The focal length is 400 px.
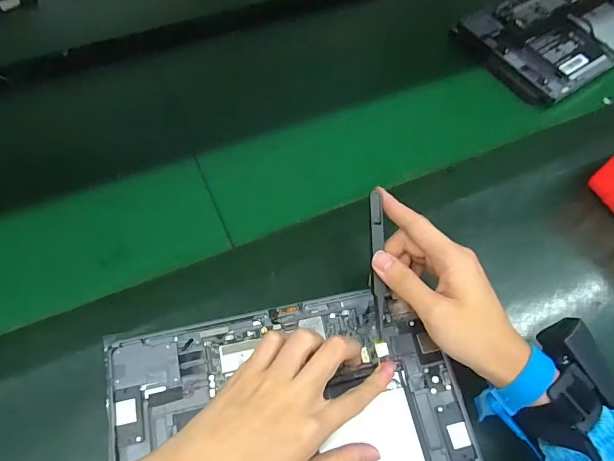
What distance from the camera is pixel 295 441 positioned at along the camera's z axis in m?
0.242

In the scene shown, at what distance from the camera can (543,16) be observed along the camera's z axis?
572mm

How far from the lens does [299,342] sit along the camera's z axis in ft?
0.839

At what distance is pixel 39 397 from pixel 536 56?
0.653m

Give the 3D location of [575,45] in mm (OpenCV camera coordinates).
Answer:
(356, -239, 542)

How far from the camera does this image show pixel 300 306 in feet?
1.070

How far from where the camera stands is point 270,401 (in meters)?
0.248

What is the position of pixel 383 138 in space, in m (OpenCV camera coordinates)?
(0.089, -0.101, 0.466)

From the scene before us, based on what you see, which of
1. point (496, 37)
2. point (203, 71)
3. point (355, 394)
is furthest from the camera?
point (203, 71)

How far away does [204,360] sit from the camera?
0.307 m

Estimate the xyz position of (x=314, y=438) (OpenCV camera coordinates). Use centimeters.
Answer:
(0.5, 13.5, 24.7)

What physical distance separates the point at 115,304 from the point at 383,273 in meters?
0.239

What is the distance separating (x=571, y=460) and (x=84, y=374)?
372mm

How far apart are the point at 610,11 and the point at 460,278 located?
56.6 centimetres

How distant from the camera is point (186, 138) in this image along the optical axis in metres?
0.715

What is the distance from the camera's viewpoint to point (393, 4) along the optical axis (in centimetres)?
69.5

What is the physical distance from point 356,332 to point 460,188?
0.689 ft

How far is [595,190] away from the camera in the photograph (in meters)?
0.415

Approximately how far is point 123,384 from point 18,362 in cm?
10.7

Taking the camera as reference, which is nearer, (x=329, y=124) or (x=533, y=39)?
(x=329, y=124)

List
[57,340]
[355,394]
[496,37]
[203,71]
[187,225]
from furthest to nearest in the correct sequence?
[203,71] → [496,37] → [187,225] → [57,340] → [355,394]

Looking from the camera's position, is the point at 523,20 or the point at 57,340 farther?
the point at 523,20

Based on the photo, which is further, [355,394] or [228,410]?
[355,394]
